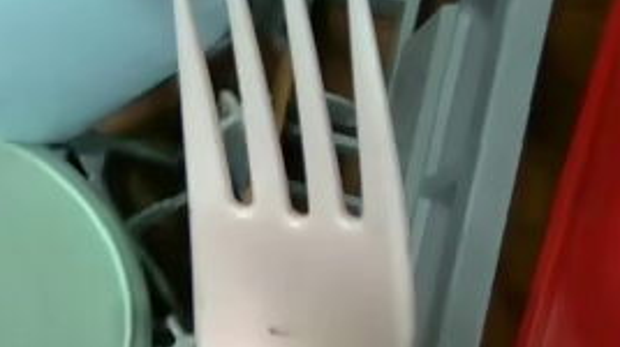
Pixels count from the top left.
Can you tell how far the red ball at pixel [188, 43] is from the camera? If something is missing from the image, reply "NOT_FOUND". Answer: NOT_FOUND
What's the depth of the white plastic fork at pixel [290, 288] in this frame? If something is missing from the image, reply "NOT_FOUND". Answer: 0.089 m.
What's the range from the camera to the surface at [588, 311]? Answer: 0.267 m.
